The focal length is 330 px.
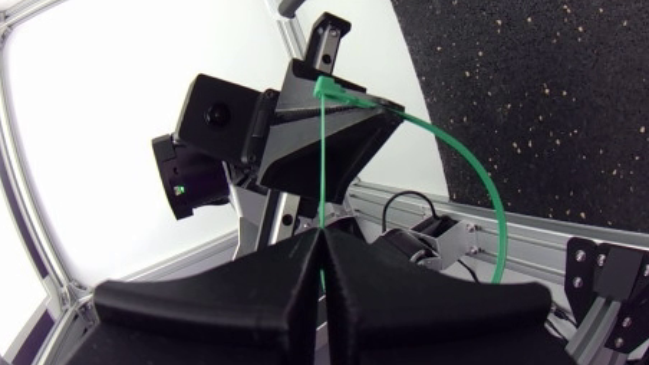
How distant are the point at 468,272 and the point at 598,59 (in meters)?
0.424

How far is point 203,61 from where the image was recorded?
68.1 cm

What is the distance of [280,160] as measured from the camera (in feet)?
0.507

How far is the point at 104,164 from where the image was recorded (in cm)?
61.7

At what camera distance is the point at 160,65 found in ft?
2.102

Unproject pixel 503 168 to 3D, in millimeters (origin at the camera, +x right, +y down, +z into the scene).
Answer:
(229, -13, 375)

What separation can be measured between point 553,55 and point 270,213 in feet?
0.987

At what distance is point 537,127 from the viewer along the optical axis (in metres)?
0.304

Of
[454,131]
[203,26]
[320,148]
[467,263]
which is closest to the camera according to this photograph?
[320,148]

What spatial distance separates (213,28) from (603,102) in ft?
2.493

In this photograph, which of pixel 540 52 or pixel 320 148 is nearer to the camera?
pixel 320 148

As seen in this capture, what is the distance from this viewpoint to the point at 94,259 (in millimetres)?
625

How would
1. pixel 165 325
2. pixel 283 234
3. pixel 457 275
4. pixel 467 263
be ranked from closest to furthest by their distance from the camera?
pixel 165 325 → pixel 283 234 → pixel 467 263 → pixel 457 275

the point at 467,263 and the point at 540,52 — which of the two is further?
the point at 467,263

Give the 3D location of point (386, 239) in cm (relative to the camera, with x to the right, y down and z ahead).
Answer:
(9.1, 8.4, 47.0)

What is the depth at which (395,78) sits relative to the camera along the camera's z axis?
1.664 feet

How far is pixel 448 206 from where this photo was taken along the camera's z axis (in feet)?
1.601

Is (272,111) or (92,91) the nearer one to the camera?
(272,111)

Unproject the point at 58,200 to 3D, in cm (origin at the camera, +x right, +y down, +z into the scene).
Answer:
(-61.8, 6.1, 57.3)

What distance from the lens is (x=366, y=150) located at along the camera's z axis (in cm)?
13.9

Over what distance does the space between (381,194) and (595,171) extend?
0.437 meters

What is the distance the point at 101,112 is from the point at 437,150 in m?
0.695

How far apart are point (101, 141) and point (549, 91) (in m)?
0.811
